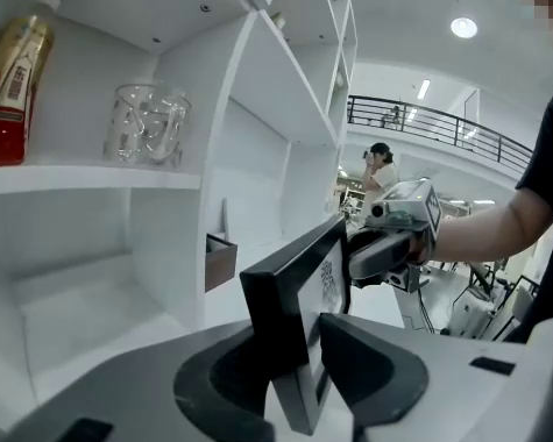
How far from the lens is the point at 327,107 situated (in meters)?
0.503

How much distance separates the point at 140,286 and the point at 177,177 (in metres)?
0.312

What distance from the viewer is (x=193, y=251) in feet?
0.697

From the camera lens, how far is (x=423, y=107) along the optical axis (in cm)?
301.3

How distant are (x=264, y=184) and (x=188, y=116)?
1.888ft

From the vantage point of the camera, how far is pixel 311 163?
836 millimetres

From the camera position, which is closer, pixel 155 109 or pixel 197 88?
pixel 155 109

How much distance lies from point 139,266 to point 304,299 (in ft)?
1.235

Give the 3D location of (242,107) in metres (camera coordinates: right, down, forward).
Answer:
(-0.117, -0.373, 0.523)

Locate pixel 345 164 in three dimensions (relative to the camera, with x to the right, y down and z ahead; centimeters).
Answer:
(168.5, -142.0, 404.8)

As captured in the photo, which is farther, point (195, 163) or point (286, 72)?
point (286, 72)

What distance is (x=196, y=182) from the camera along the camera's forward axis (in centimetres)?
18.7

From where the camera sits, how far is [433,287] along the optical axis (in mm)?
2219

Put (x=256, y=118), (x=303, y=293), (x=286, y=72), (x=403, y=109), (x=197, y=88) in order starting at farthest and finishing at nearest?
(x=403, y=109) > (x=256, y=118) > (x=286, y=72) > (x=197, y=88) > (x=303, y=293)

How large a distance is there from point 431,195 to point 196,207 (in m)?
0.304

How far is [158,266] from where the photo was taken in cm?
26.6

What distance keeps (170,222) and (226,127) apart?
15.49 inches

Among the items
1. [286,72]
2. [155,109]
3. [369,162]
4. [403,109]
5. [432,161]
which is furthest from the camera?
[403,109]

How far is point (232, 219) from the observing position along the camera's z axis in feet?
1.982

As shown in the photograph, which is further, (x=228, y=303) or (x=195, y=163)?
(x=228, y=303)

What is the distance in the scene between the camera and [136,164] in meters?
0.138

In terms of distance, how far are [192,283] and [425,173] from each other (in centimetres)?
482.6

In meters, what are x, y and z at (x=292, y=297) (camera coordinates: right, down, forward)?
(0.008, 0.037, 0.081)
